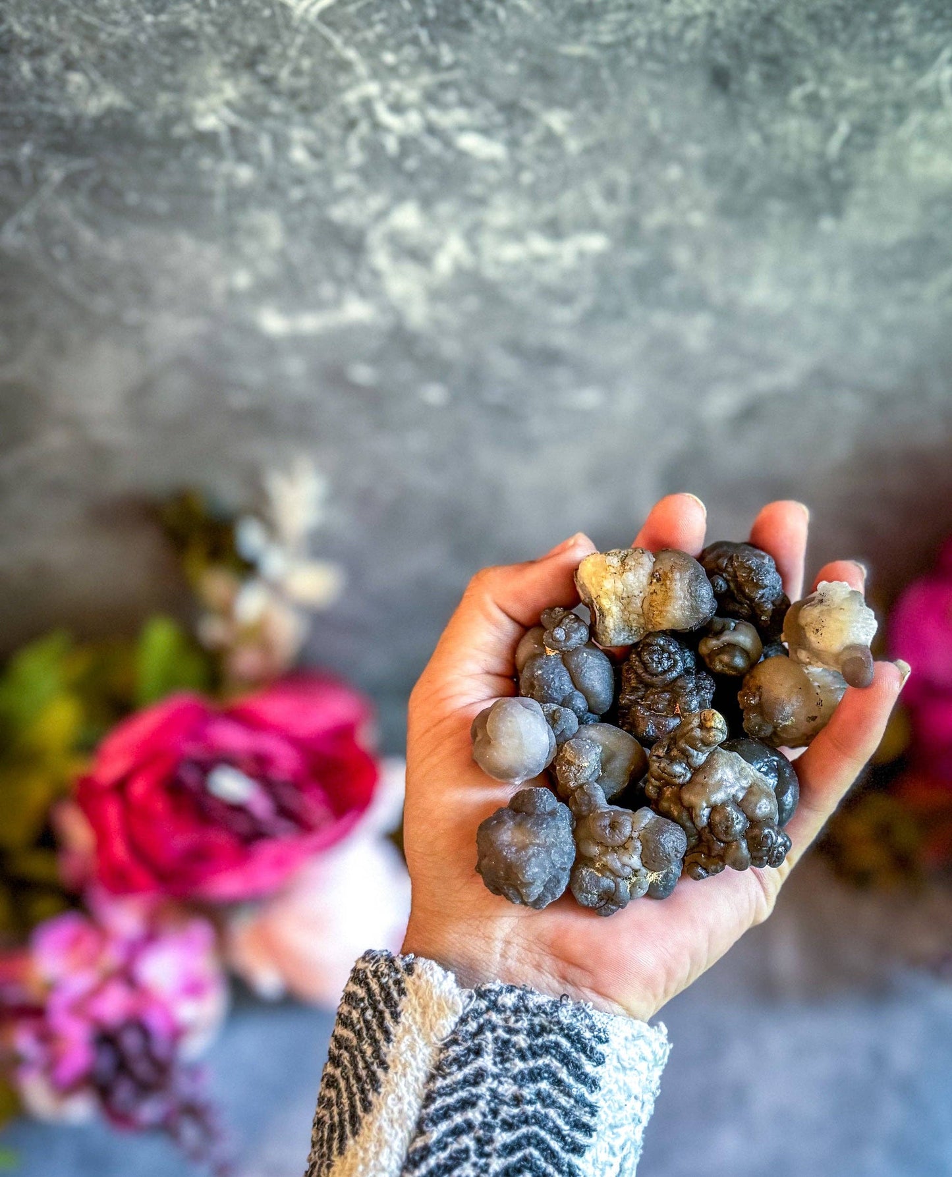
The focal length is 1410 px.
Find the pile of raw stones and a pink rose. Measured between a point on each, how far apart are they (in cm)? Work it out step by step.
Pile of raw stones: at (663, 725), depth ≈ 38.5 cm
Pink rose: at (227, 789), depth ≈ 46.5 cm
Gap across the image ≈ 13.6 cm
Depth gap = 46.5 - 38.5 = 8.0 cm
Straight-line distance = √(gap across the image² + depth gap²) = √(13.6² + 8.0²) = 15.8 cm
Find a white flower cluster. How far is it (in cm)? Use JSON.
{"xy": [271, 583], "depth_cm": 54.5}
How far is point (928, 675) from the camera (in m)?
0.507
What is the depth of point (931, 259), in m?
0.455
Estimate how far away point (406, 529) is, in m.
0.543
